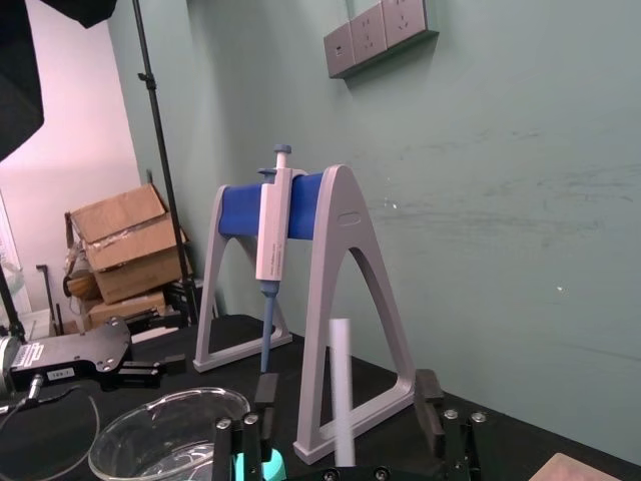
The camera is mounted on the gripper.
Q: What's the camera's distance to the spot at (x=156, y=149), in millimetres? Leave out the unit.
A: 2107
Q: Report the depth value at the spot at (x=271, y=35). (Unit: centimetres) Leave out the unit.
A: 104.4
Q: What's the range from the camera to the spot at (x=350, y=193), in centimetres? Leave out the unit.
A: 38.0
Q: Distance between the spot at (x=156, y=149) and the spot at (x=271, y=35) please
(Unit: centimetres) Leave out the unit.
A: 130.8
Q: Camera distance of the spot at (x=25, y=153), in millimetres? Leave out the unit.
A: 2130
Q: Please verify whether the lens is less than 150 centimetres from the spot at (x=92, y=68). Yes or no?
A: no
